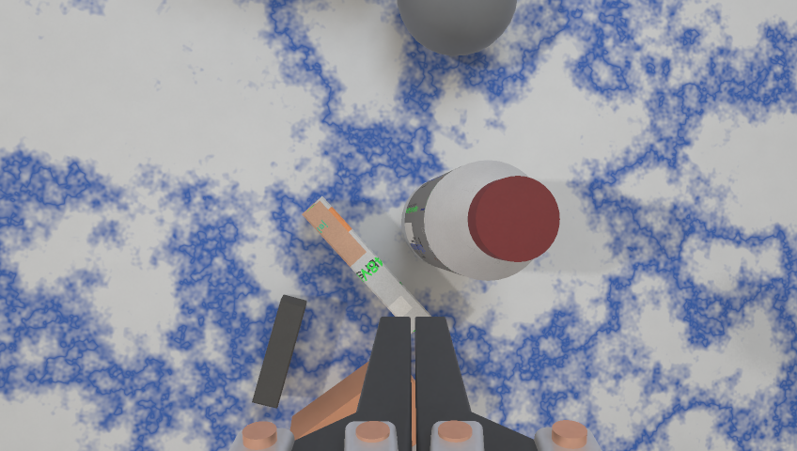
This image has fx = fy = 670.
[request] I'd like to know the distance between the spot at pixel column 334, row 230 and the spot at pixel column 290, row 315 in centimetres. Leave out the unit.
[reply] 4.7
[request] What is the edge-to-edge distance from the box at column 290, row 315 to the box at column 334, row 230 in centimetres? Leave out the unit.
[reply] 2.9
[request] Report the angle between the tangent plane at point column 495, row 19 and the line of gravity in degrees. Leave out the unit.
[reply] 38
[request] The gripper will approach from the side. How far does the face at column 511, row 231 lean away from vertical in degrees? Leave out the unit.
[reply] 90
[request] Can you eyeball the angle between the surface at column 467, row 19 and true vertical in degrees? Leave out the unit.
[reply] 50
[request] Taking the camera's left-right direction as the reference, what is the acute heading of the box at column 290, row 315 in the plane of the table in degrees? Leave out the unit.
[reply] 74
